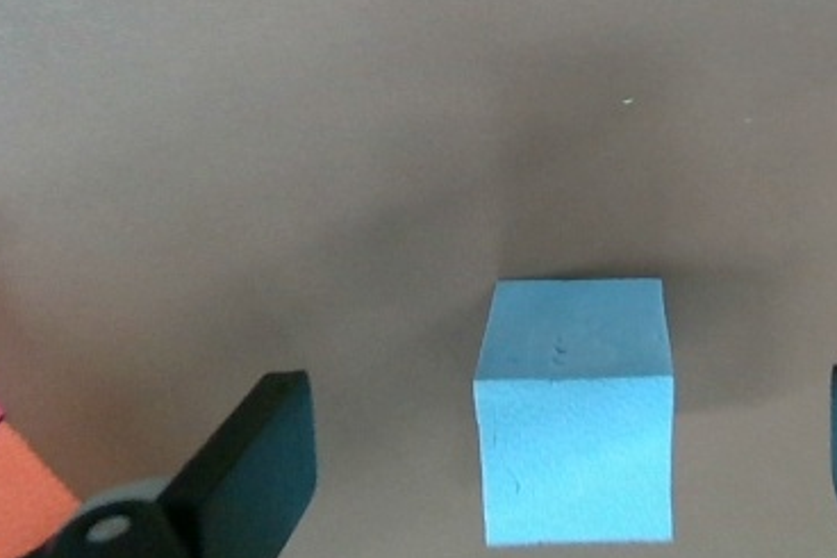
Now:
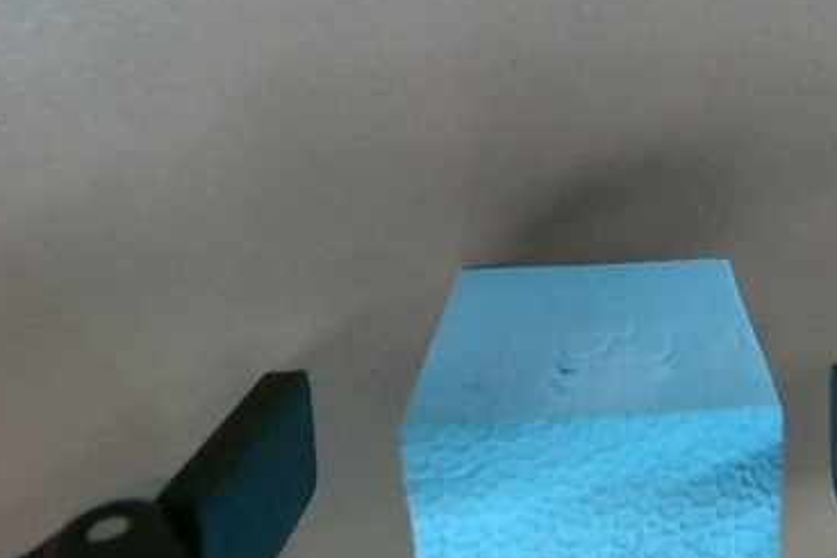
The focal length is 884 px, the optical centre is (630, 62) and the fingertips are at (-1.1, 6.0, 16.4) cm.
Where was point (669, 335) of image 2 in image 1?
[619, 331]
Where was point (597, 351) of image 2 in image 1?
[578, 339]
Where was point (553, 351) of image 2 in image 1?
[553, 338]
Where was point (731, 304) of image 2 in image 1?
[657, 310]
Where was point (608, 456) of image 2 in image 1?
[583, 407]
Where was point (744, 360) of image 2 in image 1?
[660, 349]
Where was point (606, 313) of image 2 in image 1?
[584, 314]
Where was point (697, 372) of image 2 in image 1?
[633, 354]
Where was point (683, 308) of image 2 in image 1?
[629, 313]
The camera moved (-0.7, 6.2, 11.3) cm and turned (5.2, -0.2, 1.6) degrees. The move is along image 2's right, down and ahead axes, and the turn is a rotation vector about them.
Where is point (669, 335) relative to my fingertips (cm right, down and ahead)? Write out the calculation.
Match in image 1: (619, 331)
Lens distortion: small
Corrected for the turn = (619, 331) rotated by (-5.2, 0.2, -1.6) degrees = (631, 422)
Shift in y = 422 - 335 = 87 px
Pixels from centre = 422 - 62 = 360 px
Depth = (focal length × move down - pixels from centre × move ahead) / shift = (884 × 6.2 - 360 × 11.3) / 87 = (5480.8 - 4068) / 87 = 1412.8 / 87 = 16.2 cm
Right of the camera = (x - centre x) × depth / focal length = (669 - 630) × 16.2 / 884 = 0.7 cm
Down from the camera = (y - centre y) × depth / focal length = (335 - 62) × 16.2 / 884 = 5.0 cm
Offset = (right, down, depth) - fingertips = (0.7, 5.0, 16.2) - (-1.1, 6.0, 16.4) = (1.8, -1.0, -0.2) cm
Would closing now pinch that exact spot? yes
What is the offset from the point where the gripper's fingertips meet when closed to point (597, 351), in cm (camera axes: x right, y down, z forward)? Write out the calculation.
Match in image 1: (578, 339)
Lens distortion: small
Corrected for the turn = (578, 339) rotated by (-5.2, 0.2, -1.6) degrees = (589, 431)
Shift in y = 431 - 351 = 80 px
Pixels from centre = 431 - 62 = 369 px
Depth = (focal length × move down - pixels from centre × move ahead) / shift = (884 × 6.2 - 369 × 11.3) / 80 = (5480.8 - 4169.7) / 80 = 1311.1 / 80 = 16.4 cm
Right of the camera = (x - centre x) × depth / focal length = (597 - 630) × 16.4 / 884 = -0.6 cm
Down from the camera = (y - centre y) × depth / focal length = (351 - 62) × 16.4 / 884 = 5.4 cm
Offset = (right, down, depth) - fingertips = (-0.6, 5.4, 16.4) - (-1.1, 6.0, 16.4) = (0.5, -0.6, 0.0) cm
Would closing now pinch that exact spot? yes
